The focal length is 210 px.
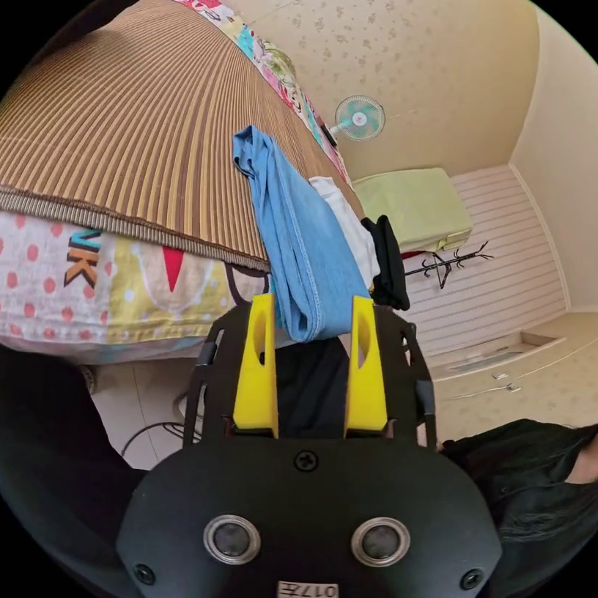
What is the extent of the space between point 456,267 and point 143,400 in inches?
114.07

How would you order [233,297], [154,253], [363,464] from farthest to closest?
[233,297] > [154,253] > [363,464]

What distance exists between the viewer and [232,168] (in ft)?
0.757

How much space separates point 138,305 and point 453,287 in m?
2.704

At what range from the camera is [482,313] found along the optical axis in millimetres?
1824

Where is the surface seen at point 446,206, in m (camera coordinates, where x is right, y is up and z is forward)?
(1.530, 0.987, 1.687)

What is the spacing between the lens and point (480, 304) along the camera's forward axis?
1.837 meters

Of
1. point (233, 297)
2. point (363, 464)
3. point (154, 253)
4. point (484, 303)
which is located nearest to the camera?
point (363, 464)

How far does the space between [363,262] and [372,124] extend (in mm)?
1257

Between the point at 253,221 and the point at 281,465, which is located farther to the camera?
the point at 253,221

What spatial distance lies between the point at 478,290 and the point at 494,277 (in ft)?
0.859

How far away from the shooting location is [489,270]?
1748 millimetres

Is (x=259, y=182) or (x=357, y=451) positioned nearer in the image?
(x=357, y=451)

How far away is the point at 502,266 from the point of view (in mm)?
1659

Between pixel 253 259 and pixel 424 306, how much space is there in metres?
2.538

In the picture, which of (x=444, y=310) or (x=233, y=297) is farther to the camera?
(x=444, y=310)

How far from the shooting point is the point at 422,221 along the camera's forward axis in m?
1.795

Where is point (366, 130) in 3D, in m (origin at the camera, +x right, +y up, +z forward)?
(0.448, 1.190, 1.109)

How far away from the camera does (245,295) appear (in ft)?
0.697

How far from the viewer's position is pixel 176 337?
0.166m

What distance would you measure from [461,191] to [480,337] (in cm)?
183.0

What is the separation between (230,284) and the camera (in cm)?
19.6

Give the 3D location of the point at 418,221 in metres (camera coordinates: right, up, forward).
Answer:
(1.219, 0.803, 1.809)
